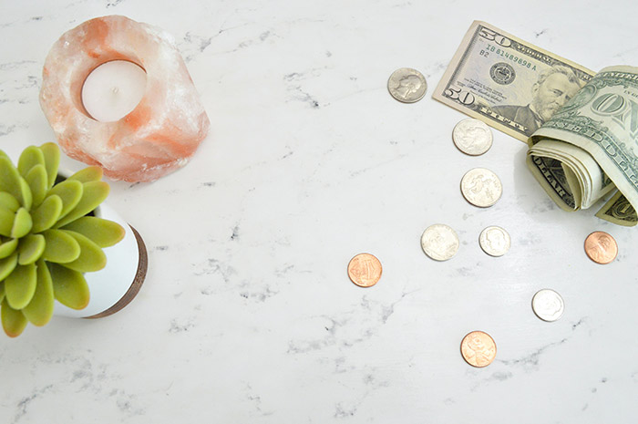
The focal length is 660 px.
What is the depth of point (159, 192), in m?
0.382
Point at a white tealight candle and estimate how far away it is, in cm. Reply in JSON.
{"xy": [113, 90], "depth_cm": 35.8}
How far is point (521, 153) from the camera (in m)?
0.389
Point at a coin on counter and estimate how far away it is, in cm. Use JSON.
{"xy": [481, 187], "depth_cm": 38.2}
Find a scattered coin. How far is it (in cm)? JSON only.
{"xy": [472, 137], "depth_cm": 38.9}
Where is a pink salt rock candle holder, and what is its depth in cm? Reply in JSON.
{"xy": [146, 123], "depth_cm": 34.1}
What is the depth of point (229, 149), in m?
0.391
